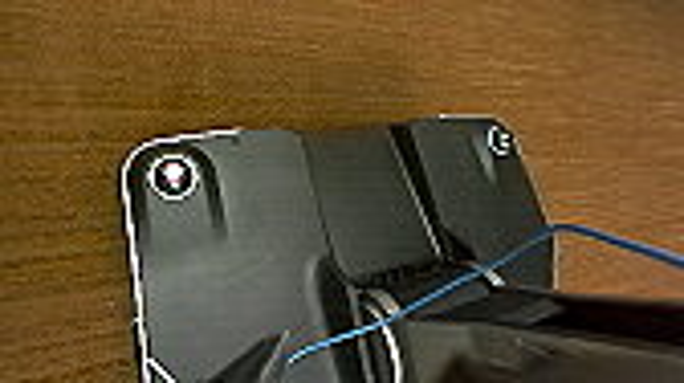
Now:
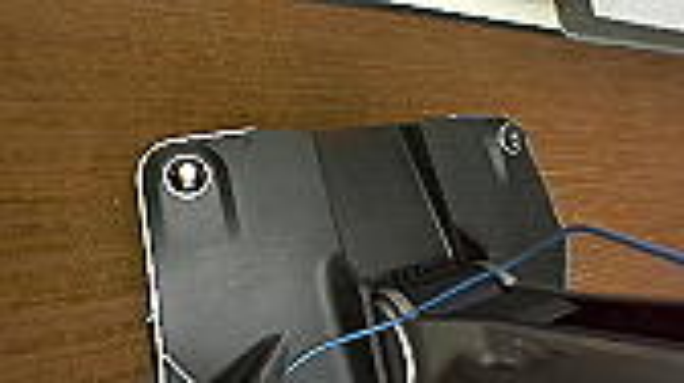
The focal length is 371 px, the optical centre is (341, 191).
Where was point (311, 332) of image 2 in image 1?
[300, 332]
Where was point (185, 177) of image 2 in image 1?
[172, 177]
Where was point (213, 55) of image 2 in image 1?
[202, 53]
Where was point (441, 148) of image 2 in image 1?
[430, 148]
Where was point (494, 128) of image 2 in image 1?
[483, 128]
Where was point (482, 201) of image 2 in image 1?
[470, 201]
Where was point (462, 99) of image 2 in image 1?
[452, 98]
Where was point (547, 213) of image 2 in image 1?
[535, 213]
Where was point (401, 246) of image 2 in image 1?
[389, 246]
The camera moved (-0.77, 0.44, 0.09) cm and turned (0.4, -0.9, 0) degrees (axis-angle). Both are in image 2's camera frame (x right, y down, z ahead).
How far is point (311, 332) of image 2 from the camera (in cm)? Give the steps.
In image 1: (300, 332)
Lens distortion: small
Without the rotation = (300, 332) rotated by (-0.4, 0.9, 0) degrees = (306, 335)
Parallax in x = 306 - 311 = -5 px, too small to triangulate
Depth by eye ≈ 44.0 cm
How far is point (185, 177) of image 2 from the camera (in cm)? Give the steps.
In image 1: (172, 177)
Lens distortion: small
Without the rotation = (172, 177) rotated by (-0.4, 0.9, 0) degrees = (179, 180)
Parallax in x = 179 - 185 = -6 px, too small to triangulate
Depth by eye ≈ 43.5 cm
